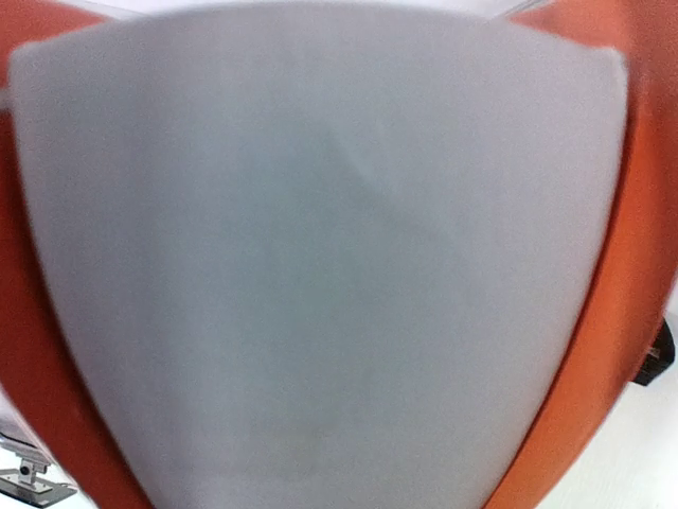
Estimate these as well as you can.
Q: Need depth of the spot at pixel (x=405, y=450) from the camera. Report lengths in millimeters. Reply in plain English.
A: About 57 mm.
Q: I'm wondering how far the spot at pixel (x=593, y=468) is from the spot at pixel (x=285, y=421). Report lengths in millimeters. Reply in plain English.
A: roughly 311 mm
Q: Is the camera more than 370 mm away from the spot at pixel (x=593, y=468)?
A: nope
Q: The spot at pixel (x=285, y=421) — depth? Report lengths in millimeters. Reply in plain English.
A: The camera is 54 mm from the spot at pixel (x=285, y=421).
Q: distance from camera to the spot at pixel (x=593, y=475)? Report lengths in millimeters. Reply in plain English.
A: It's 208 mm away.
